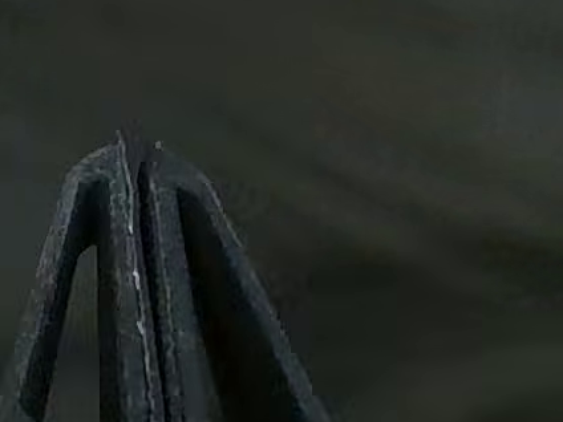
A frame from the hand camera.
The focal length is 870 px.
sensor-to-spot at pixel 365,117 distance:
0.250 m.
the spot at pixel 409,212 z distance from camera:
0.248 m.
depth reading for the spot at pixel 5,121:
0.227 m.
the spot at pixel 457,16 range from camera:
0.258 m.
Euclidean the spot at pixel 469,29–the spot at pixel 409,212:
0.055 m.
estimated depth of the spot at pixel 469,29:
0.259 m.
